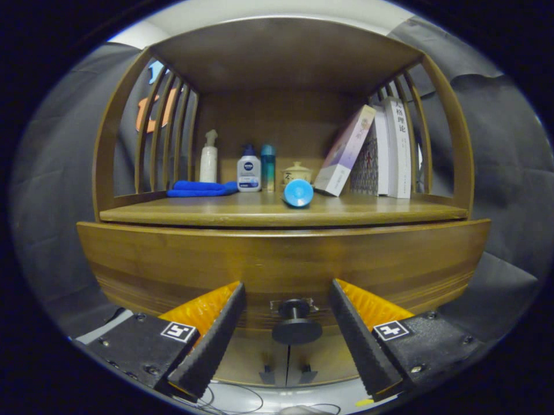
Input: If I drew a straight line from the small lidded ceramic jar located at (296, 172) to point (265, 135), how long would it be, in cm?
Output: 17.3 cm
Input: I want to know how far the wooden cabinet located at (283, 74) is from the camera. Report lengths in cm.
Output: 36.9 cm
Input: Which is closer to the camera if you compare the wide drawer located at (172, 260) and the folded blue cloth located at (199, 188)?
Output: The wide drawer
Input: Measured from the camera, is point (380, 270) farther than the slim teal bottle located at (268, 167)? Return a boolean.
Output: False
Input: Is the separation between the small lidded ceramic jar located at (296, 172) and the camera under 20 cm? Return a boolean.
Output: False
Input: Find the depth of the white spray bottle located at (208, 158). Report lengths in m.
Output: 0.449 m
